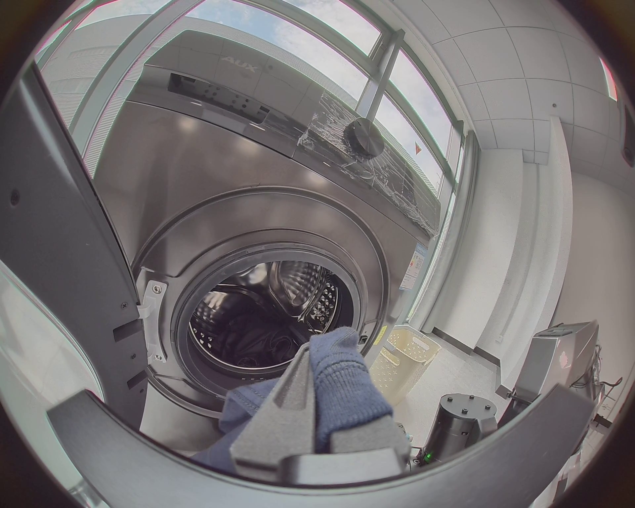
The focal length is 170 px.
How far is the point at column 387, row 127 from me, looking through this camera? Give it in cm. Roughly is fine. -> 109 cm
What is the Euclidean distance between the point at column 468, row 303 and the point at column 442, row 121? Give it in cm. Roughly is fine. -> 219 cm
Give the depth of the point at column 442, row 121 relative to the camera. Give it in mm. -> 1429 mm
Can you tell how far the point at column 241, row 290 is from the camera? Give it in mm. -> 484 mm
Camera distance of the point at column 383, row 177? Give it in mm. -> 241 mm
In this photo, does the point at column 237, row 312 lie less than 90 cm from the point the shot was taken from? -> yes
